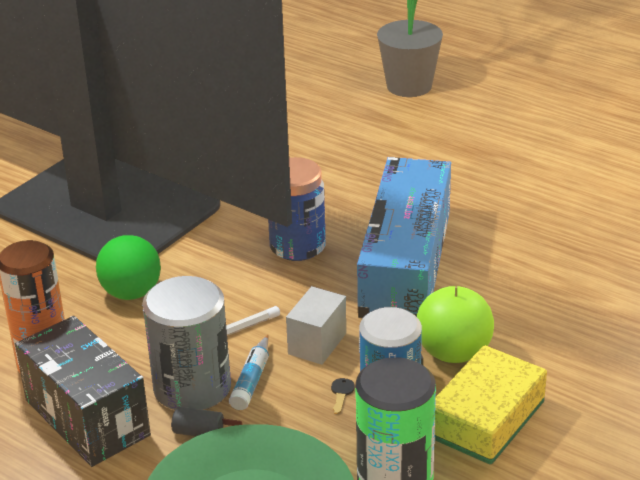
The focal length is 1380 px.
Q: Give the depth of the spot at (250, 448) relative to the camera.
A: 1.23 m
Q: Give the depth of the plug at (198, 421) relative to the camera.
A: 1.25 m
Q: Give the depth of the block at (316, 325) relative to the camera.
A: 1.32 m
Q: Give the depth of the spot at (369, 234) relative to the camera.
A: 1.40 m
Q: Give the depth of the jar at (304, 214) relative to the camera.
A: 1.44 m
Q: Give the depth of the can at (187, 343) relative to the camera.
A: 1.24 m
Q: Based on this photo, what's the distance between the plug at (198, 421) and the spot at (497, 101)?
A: 0.70 m
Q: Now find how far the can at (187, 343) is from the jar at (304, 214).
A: 0.26 m
